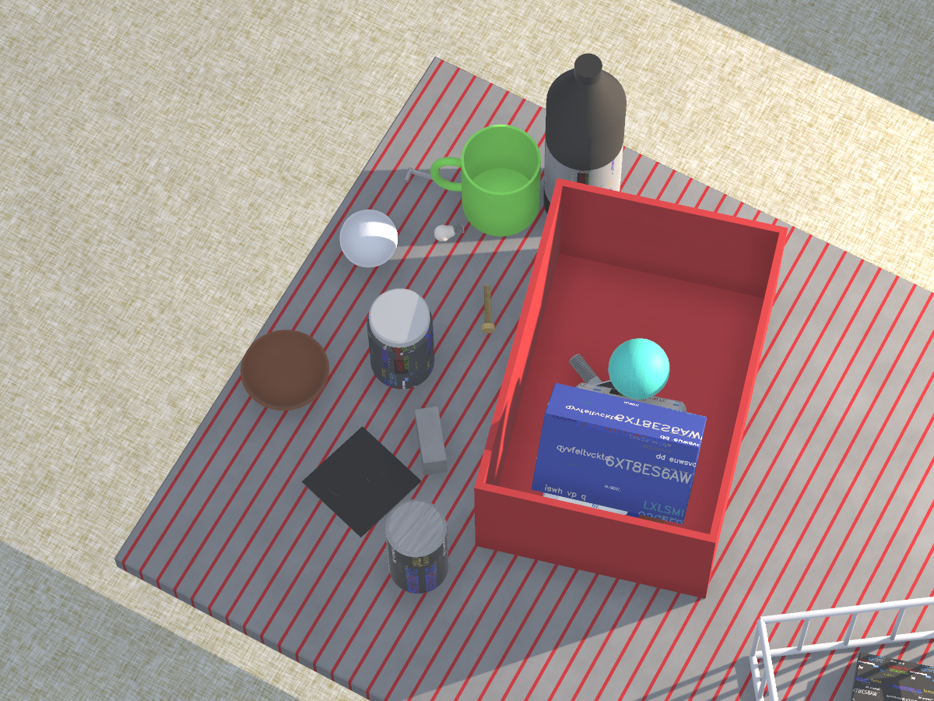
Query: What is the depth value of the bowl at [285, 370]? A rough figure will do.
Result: That's 3.4 m.
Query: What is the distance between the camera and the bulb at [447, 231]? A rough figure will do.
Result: Approximately 3.4 m.
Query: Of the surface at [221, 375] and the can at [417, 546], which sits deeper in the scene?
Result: The surface at [221, 375] is farther.
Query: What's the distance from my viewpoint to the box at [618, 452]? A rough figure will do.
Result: I'd say 3.1 m.
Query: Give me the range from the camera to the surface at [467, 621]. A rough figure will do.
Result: 3.2 m from the camera.
